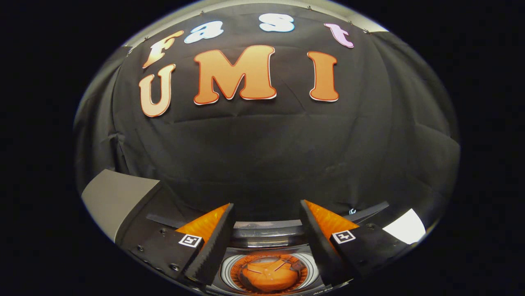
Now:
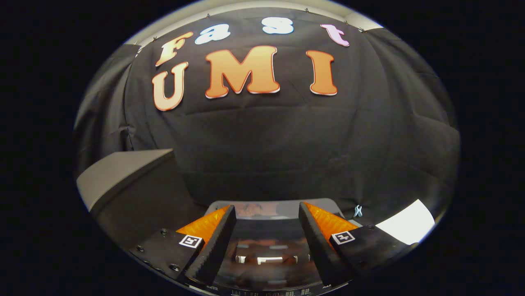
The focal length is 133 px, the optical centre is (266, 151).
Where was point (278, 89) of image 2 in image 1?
[274, 94]
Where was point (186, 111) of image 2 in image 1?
[175, 118]
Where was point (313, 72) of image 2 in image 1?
[313, 75]
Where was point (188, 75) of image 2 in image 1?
[175, 78]
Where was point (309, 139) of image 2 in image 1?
[306, 149]
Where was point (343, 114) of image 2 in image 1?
[343, 122]
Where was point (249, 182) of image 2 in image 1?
[244, 191]
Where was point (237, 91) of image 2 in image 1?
[228, 97]
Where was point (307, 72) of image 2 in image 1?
[307, 75]
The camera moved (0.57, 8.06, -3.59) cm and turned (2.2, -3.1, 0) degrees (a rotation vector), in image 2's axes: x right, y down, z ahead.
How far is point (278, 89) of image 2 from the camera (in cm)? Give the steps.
Match in image 1: (274, 94)
Lens distortion: too large to triangulate
Depth ≈ 55.4 cm
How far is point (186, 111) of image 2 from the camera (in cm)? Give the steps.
Match in image 1: (175, 118)
Lens distortion: too large to triangulate
Depth ≈ 59.4 cm
